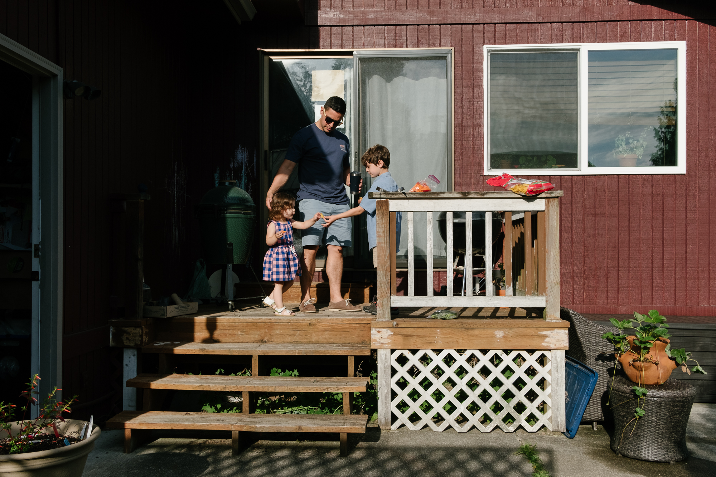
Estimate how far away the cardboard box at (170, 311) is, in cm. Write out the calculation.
Opposite edges: (143, 312), (197, 308)
Physical size ≈ 38.2 cm
Size in the image = √((197 - 143)² + (312 - 308)²) = 54 px
Focal length ≈ 550 px
Depth = focal length × physical size / size in the image = 550 × 38.2 / 54 = 389.1 cm
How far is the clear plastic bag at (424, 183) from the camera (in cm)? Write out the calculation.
Opposite edges: (409, 191), (435, 176)
Physical size ≈ 23.0 cm
Size in the image = √((435 - 409)² + (191 - 176)²) = 30 px
Depth = focal length × physical size / size in the image = 550 × 23.0 / 30 = 421.7 cm
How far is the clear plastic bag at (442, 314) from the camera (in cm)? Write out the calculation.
Opposite edges: (429, 315), (457, 315)
Physical size ≈ 19.4 cm
Size in the image = 457 - 429 = 28 px
Depth = focal length × physical size / size in the image = 550 × 19.4 / 28 = 381.1 cm
